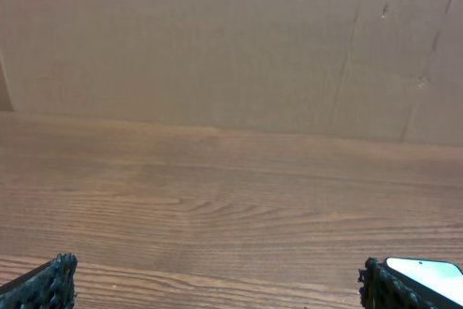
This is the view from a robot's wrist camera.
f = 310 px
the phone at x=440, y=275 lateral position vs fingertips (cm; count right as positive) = 22
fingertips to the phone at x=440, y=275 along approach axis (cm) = 15
